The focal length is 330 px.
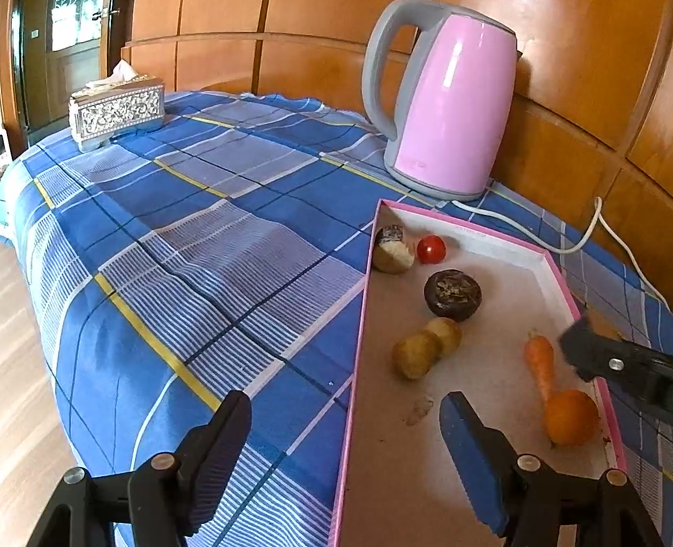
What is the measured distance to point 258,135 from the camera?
1.527ft

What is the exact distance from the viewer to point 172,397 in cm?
15.6

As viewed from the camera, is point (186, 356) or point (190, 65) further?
point (190, 65)

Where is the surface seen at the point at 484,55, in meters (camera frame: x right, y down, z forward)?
(0.156, -0.242, 0.273)

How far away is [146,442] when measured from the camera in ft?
0.477

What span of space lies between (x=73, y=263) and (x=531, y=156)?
0.616m

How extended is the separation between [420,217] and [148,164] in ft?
1.133

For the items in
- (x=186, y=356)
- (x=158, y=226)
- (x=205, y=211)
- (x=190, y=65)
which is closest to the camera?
(x=186, y=356)

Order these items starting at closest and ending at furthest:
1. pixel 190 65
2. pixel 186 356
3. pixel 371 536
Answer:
pixel 371 536
pixel 186 356
pixel 190 65

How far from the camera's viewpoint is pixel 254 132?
1.552 ft

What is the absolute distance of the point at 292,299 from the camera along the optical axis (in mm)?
223

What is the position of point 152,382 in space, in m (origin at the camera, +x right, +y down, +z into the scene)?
(-0.107, 0.060, 0.161)

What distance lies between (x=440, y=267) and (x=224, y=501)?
0.786 ft

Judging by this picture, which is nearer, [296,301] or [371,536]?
[371,536]

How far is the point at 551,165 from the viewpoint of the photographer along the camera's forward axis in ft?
1.412

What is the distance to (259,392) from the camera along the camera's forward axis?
0.543 ft

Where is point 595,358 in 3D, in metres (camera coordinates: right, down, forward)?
(0.126, 0.037, 0.119)

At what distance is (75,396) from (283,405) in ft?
0.581

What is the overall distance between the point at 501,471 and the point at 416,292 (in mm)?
186

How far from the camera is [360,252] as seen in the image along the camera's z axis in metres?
0.278

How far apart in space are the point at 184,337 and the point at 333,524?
135 millimetres

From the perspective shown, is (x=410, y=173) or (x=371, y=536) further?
(x=410, y=173)

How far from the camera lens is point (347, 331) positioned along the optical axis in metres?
0.208
